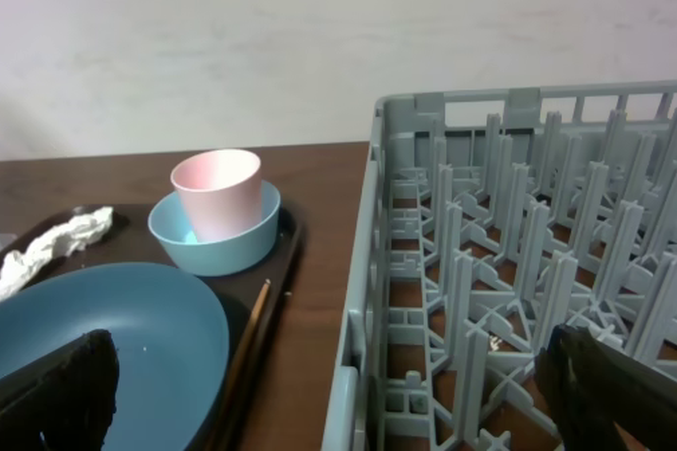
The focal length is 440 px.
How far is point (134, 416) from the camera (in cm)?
26.5
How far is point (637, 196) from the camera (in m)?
0.383
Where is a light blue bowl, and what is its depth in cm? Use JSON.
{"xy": [216, 258], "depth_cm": 36.0}
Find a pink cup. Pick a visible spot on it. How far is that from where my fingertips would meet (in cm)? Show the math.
Where the fingertips would meet: at (320, 367), depth ~ 9.5 cm
Pink cup: at (220, 191), depth ~ 33.9 cm
Ahead = object depth - fingertip depth = 33.9 - 9.5 = 24.4 cm
Right of the fingertips ~ -7.9 cm
Down from the fingertips ~ -4.8 cm
Total distance = sqrt(ahead**2 + right**2 + down**2) = sqrt(24.4**2 + (-7.9)**2 + (-4.8)**2) = 26.1 cm
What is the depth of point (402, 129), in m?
0.470
